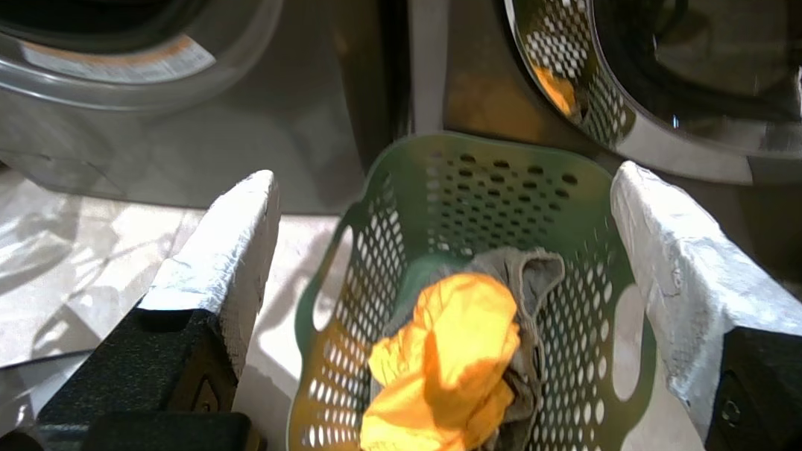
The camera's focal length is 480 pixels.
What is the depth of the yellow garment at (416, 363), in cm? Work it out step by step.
Physical size ≈ 17.8 cm
Opposite edges: (369, 358), (502, 373)
Apparent size = √((502 − 369)² + (373 − 358)²) = 134 px
Depth = focal length × physical size ÷ apparent size = 480 × 17.8 ÷ 134 = 63.8 cm
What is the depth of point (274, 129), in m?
0.668
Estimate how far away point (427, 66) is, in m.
0.502
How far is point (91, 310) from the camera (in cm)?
84.4
